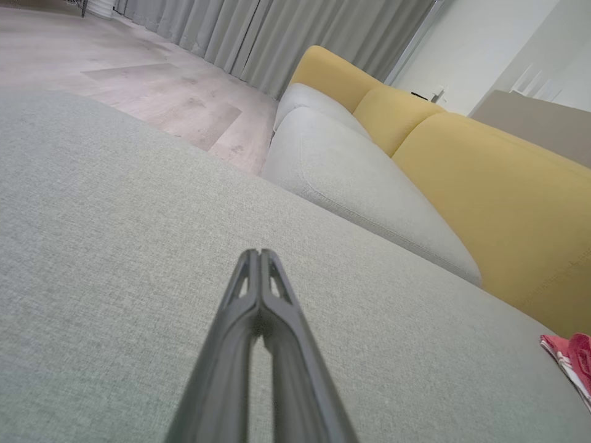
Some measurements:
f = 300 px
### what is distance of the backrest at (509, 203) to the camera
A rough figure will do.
The backrest at (509, 203) sits about 89 centimeters away.

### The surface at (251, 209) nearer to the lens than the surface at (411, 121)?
Yes

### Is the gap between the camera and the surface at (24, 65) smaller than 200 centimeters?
Yes

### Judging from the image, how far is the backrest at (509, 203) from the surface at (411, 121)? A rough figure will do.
Approximately 91 centimeters.

